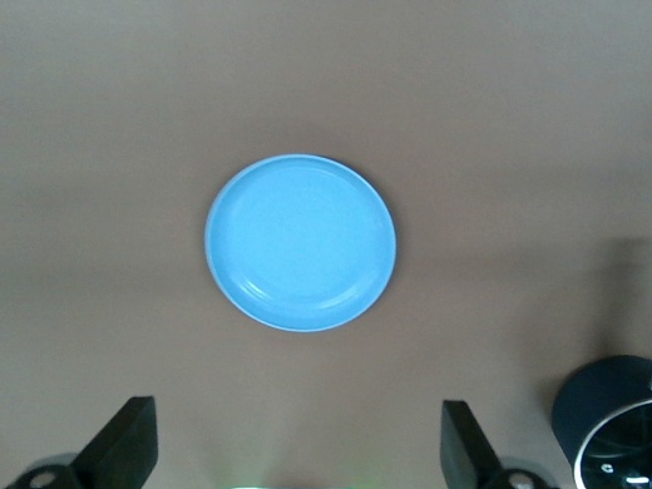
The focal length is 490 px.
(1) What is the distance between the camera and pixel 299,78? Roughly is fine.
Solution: 47 centimetres
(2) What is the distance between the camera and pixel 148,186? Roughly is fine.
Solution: 52 centimetres
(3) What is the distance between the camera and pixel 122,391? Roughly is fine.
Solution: 62 centimetres
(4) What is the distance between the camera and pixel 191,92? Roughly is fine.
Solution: 48 centimetres
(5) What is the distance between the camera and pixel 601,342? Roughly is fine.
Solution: 57 centimetres
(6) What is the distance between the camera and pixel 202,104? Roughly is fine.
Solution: 49 centimetres
